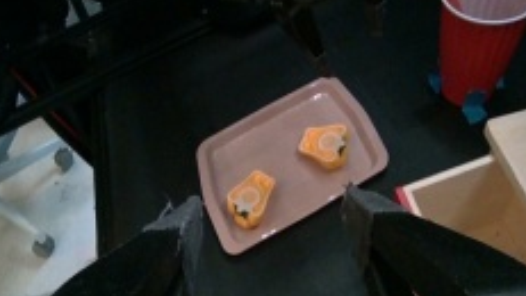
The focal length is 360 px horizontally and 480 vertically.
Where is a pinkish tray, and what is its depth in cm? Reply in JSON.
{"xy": [265, 140], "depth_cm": 46.9}
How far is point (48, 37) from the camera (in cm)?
65.8
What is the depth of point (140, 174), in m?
0.481
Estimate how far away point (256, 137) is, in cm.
47.4
